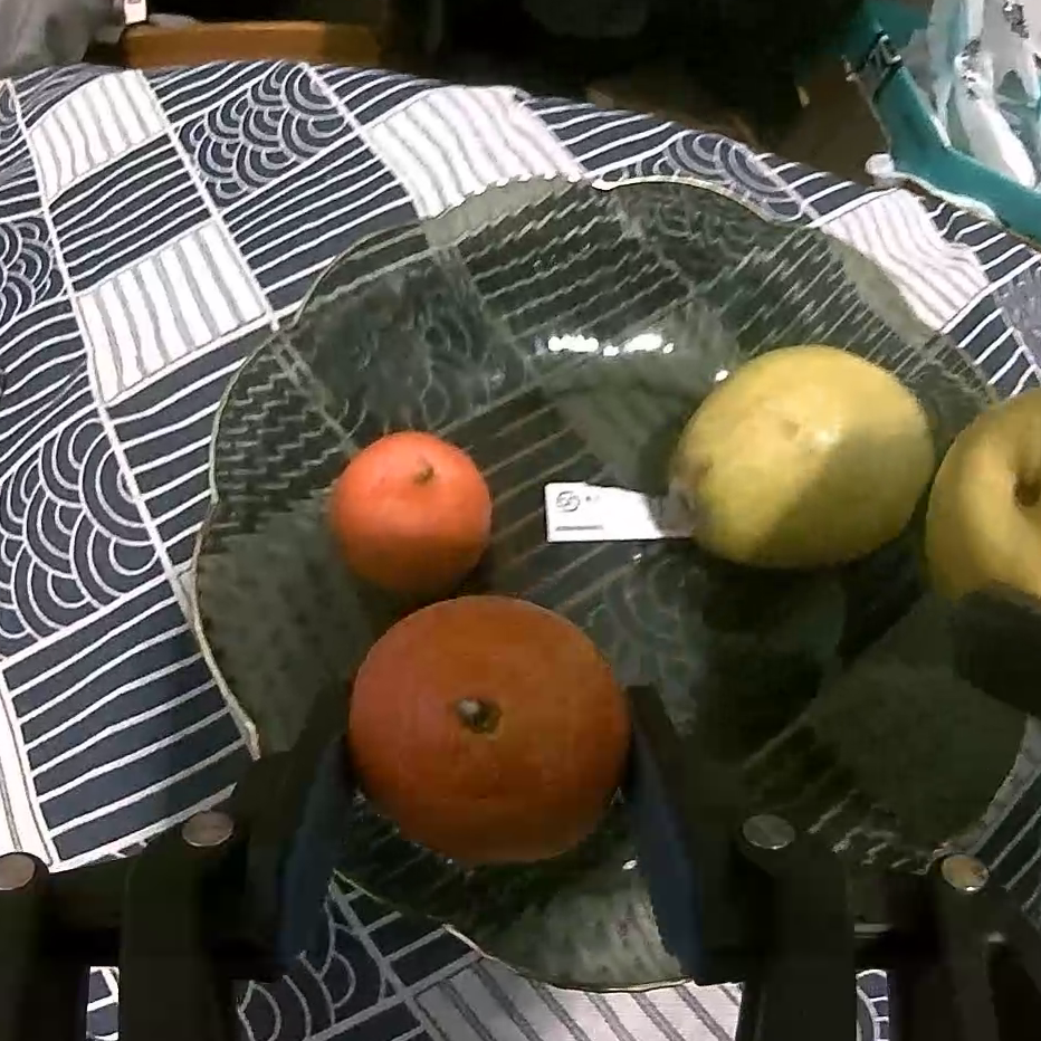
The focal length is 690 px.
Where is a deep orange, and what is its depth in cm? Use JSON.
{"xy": [490, 724], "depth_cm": 9.0}
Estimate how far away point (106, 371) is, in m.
0.231
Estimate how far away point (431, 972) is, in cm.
15.4
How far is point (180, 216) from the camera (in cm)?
26.0
